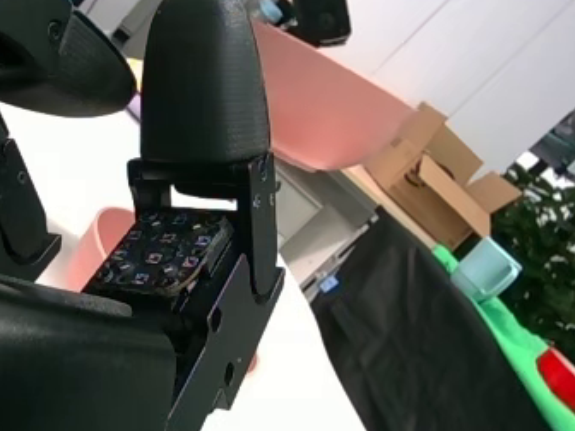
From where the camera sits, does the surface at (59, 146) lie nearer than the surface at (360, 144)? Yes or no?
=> no
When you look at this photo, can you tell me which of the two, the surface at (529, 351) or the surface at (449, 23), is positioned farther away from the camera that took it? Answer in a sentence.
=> Between the surface at (529, 351) and the surface at (449, 23), the one lying at greater depth is the surface at (449, 23).
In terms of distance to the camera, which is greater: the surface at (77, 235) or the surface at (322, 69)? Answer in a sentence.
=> Depth comparison of the surface at (77, 235) and the surface at (322, 69): the farther is the surface at (77, 235).
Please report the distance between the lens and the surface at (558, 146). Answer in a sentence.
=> The estimated depth of the surface at (558, 146) from the camera is 525.0 cm.
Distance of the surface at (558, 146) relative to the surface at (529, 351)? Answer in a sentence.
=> A string stretched from the surface at (529, 351) to the surface at (558, 146) would measure 451.2 cm.
